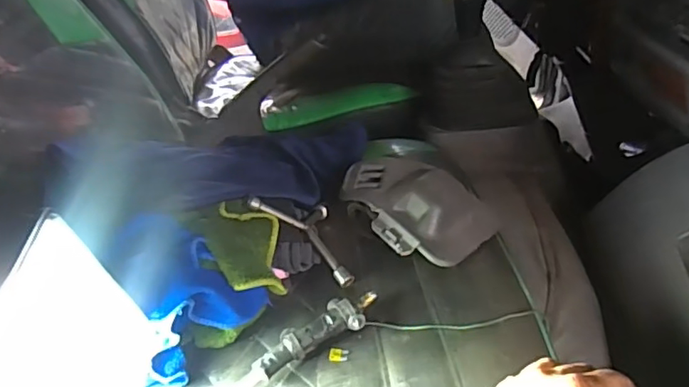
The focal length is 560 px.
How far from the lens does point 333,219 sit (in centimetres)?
65.5

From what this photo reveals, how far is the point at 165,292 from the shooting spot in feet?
1.641

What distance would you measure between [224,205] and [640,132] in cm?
93.0

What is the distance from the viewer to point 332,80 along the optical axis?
1.094 m

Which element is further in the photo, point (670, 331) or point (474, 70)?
point (474, 70)

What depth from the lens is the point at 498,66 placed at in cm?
81.3

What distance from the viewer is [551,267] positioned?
70.0cm

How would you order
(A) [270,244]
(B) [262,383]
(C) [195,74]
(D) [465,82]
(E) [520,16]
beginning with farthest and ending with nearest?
1. (C) [195,74]
2. (E) [520,16]
3. (D) [465,82]
4. (A) [270,244]
5. (B) [262,383]

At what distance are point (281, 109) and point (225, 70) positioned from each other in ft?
1.093

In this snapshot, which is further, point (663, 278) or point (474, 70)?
point (474, 70)

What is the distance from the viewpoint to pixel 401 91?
1007 millimetres

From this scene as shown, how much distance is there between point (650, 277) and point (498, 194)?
22.7 cm

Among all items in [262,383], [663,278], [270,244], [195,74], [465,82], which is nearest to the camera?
[262,383]

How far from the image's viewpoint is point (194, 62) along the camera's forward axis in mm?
1147

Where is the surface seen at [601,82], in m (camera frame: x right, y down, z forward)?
(0.526, -0.228, 1.139)

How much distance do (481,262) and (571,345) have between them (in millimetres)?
179

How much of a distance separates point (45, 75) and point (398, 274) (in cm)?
44.6

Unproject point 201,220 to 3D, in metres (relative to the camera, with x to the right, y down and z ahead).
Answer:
(-0.139, 0.027, 0.541)

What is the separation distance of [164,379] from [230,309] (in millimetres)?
84

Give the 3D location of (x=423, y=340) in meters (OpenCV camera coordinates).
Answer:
(0.071, 0.131, 0.495)

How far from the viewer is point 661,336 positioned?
1.951 feet

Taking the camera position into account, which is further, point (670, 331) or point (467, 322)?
point (670, 331)

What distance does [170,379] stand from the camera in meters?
0.498
